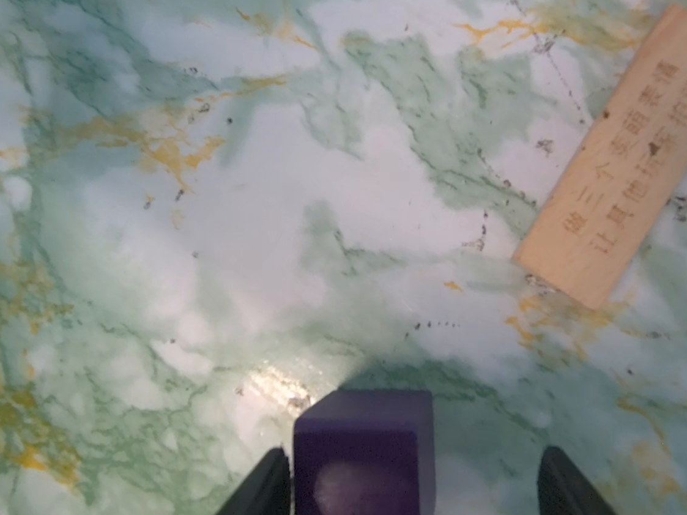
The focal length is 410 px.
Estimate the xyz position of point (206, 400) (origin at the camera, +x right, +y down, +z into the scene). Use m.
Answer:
(-0.044, 0.044, 0.148)

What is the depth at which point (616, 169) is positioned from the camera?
9.7 cm

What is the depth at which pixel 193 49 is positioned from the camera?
156 mm

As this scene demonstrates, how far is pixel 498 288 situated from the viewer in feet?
0.39

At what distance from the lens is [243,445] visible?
0.468ft

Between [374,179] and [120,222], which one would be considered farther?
[120,222]

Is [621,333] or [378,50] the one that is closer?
[621,333]

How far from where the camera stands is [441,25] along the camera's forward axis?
0.417ft

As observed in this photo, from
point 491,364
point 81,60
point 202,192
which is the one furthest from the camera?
point 81,60

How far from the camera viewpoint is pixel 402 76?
0.13 meters

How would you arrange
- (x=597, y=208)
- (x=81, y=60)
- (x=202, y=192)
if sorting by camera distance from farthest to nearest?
(x=81, y=60) → (x=202, y=192) → (x=597, y=208)

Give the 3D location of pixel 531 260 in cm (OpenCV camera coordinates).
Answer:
(5.0, 0.1, 10.2)

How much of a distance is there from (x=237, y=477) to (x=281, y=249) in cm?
7.1

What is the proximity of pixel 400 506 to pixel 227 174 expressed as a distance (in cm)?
11.0

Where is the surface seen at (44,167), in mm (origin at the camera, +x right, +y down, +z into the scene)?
(-113, -33, 176)

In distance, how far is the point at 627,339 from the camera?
10.7 cm

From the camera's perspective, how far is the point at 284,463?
103 millimetres

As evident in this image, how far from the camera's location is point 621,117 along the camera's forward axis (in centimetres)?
9.7

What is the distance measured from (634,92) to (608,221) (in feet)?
0.11

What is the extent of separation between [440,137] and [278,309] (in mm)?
74

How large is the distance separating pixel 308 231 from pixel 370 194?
24 mm

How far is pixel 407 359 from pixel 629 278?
6.8cm

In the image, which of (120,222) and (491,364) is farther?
(120,222)
